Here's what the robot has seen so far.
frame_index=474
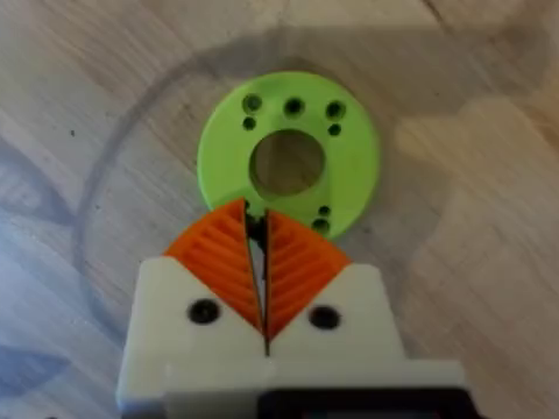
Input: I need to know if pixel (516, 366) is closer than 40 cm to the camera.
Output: Yes.
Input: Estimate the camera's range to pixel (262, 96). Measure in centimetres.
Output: 19.6
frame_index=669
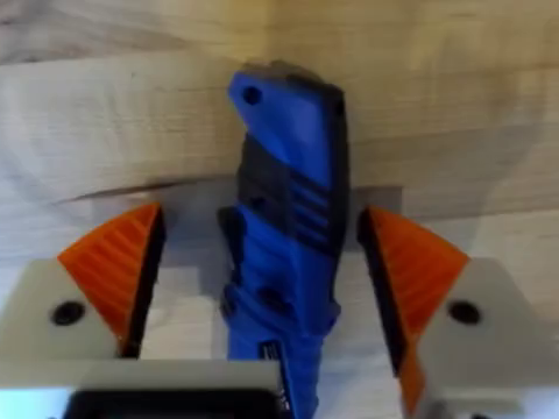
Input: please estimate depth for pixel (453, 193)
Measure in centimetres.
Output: 21.9
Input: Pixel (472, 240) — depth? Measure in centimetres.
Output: 23.2
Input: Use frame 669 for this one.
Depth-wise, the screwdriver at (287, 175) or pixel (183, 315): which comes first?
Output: screwdriver at (287, 175)
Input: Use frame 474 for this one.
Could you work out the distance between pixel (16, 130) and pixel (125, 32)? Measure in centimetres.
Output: 8.0
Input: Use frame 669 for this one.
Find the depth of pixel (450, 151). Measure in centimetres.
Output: 20.9
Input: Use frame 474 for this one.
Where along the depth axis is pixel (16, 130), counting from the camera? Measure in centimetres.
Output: 21.9
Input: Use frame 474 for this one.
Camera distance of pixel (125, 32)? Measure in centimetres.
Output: 20.4
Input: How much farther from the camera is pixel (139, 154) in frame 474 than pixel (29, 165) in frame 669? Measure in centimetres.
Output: 3.8
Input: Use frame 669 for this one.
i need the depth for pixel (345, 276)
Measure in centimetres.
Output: 23.2
